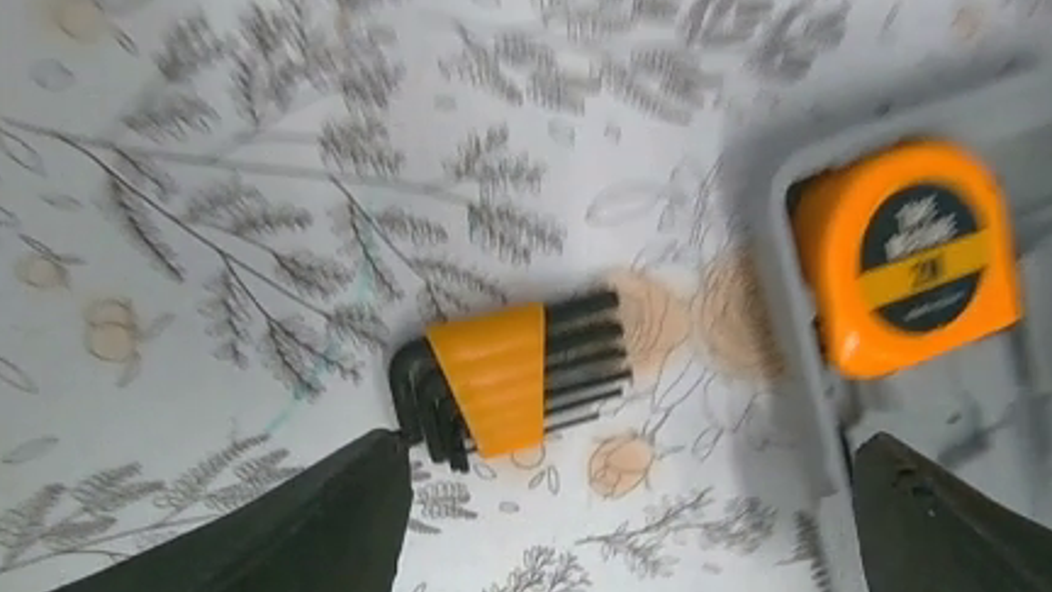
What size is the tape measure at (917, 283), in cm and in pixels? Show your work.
Real size ≈ 5.7 cm
Opposite edges: (871, 156), (942, 353)
Size in pixels = √((942 − 871)² + (353 − 156)²) = 209 px
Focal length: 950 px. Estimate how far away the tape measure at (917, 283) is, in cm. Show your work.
Distance = focal length × real size / size in pixels = 950 × 5.7 / 209 = 25.9 cm
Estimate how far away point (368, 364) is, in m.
0.230
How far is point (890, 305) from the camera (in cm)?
24.6
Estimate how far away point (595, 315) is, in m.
0.245
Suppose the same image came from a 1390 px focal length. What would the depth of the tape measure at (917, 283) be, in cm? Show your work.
Distance = focal length × real size / size in pixels = 1390 × 5.7 / 209 = 37.9 cm
